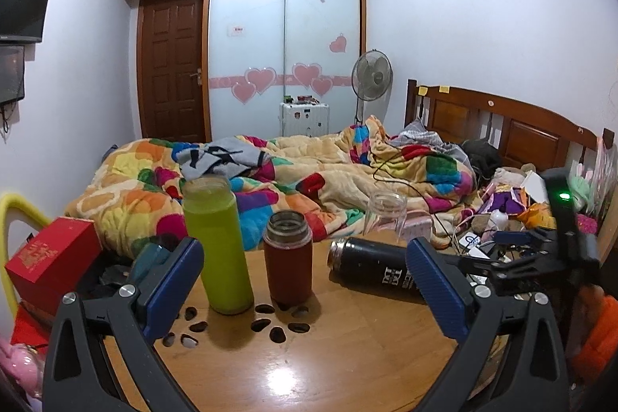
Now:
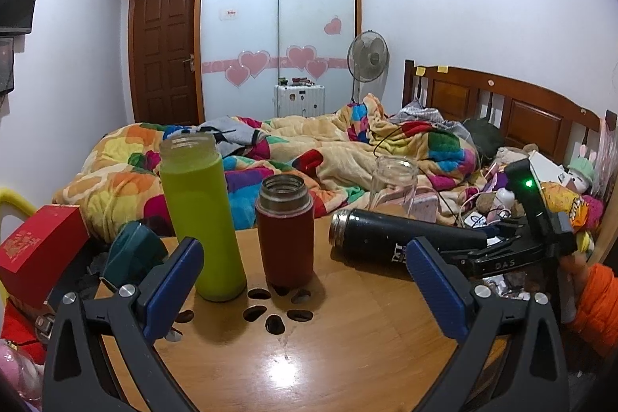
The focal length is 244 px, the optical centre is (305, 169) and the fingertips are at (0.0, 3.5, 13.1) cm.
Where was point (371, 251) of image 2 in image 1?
[364, 273]
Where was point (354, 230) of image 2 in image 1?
[350, 255]
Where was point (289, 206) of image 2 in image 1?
[292, 239]
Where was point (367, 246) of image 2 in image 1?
[361, 269]
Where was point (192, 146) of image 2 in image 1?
[211, 192]
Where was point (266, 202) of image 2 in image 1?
[272, 235]
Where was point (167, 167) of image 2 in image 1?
[189, 206]
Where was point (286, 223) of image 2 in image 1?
[289, 253]
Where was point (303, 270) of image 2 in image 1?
[303, 290]
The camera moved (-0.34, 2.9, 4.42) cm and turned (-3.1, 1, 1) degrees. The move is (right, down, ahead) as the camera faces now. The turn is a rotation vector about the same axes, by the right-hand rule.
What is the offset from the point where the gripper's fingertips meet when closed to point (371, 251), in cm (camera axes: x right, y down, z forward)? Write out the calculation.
Match in image 1: (364, 273)
Lens distortion: too large to triangulate
Estimated depth ≈ 28.6 cm
Right of the camera ≈ 8.3 cm
Down from the camera ≈ 10.2 cm
From the fingertips = (right, down, depth) - fingertips = (8.3, 10.2, 28.6) - (0.0, 3.5, 13.1) = (8.3, 6.7, 15.5) cm
Would closing now pinch that exact spot? no
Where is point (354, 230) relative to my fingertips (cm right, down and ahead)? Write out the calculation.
Match in image 1: (350, 255)
Lens distortion: too large to triangulate
Estimated depth ≈ 29.3 cm
Right of the camera ≈ 6.2 cm
Down from the camera ≈ 7.5 cm
From the fingertips = (right, down, depth) - fingertips = (6.2, 7.5, 29.3) - (0.0, 3.5, 13.1) = (6.2, 4.0, 16.2) cm
Would closing now pinch that exact spot? no
